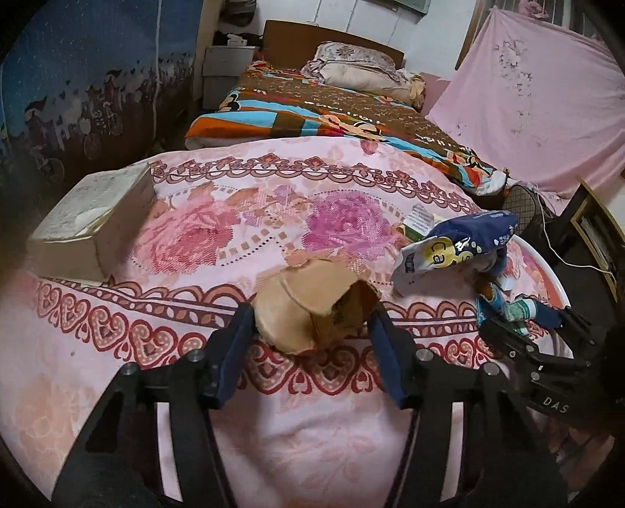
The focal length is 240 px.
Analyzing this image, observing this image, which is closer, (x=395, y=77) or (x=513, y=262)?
(x=513, y=262)

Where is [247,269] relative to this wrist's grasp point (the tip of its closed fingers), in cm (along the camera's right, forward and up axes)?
(-3.6, 1.0, 2.3)

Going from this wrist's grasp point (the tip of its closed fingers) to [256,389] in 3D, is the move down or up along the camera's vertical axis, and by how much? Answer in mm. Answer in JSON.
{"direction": "down", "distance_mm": 32}

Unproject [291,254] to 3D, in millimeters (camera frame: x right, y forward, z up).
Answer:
(-11, 157, -3)

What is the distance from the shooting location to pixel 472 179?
672mm

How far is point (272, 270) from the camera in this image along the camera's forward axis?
0.142 metres

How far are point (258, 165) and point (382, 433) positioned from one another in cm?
23.8

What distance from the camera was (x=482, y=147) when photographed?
1.103m

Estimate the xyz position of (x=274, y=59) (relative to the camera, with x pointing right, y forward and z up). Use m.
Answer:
(-0.325, 1.730, 1.791)

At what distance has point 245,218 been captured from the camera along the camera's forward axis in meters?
0.177

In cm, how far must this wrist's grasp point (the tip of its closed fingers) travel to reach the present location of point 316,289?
3.5

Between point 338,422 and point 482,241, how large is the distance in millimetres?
145

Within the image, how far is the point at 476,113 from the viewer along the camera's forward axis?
3.608ft

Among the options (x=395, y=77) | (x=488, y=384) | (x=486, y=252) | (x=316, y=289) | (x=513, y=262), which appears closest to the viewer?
(x=488, y=384)

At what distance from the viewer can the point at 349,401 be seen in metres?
0.101

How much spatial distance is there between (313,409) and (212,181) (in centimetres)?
20.5

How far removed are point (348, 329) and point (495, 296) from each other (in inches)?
5.02

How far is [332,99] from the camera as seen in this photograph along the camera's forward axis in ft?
3.633

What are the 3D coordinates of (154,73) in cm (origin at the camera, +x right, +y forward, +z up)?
(-67.9, 67.3, 77.1)

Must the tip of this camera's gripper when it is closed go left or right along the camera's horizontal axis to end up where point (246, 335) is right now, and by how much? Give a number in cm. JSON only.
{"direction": "left", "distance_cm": 2.7}

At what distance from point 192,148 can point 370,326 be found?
526mm

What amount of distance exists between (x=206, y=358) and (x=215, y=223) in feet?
0.385

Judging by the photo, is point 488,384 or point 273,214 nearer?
point 488,384

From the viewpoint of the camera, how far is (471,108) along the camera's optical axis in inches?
44.64

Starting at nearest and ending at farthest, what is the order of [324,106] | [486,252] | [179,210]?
1. [486,252]
2. [179,210]
3. [324,106]

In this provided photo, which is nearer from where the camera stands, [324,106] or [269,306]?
[269,306]

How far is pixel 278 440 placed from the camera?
83 mm
